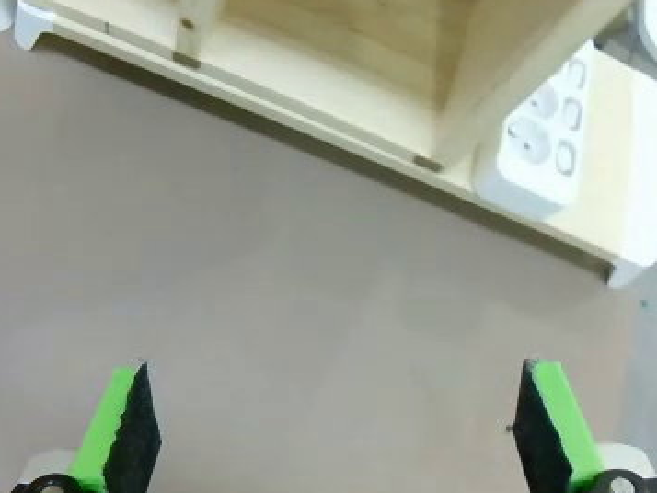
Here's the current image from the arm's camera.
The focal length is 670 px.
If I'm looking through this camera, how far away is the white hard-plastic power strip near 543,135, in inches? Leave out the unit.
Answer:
18.9
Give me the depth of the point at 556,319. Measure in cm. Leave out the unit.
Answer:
54.4
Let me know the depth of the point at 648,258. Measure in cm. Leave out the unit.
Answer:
51.9
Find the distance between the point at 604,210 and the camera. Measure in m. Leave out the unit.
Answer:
0.523
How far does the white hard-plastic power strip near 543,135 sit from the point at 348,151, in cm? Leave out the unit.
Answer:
15.6
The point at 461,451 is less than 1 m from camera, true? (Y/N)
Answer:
Y.
